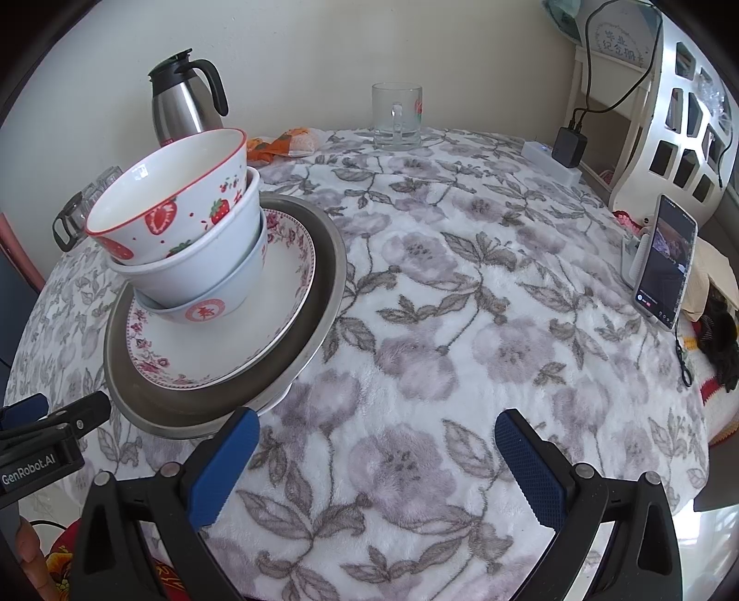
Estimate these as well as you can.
1. Say whether pixel 251,527 is located less than 65 mm from the camera that shot this. Reply YES or NO.
NO.
2. Depth to pixel 406,333, please. (Unit: millimeters)
227
3. What's the z-distance of pixel 237,492 from the camera, in millimeters?
163
